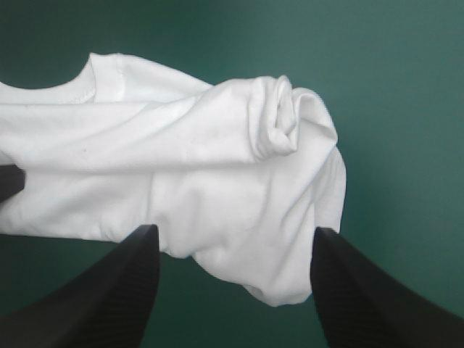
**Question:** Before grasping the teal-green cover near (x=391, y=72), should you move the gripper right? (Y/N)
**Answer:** Y

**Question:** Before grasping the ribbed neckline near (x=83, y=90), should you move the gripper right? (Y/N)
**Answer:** N

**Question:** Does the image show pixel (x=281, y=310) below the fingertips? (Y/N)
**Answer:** Y

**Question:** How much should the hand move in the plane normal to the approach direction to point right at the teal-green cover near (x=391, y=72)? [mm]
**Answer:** right by 103 millimetres, up by 42 millimetres

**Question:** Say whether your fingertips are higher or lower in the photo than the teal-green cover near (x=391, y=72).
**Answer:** lower

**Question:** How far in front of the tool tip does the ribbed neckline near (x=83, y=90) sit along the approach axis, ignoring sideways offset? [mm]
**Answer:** about 191 millimetres

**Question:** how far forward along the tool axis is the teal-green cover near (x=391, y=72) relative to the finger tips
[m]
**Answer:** about 0.136 metres

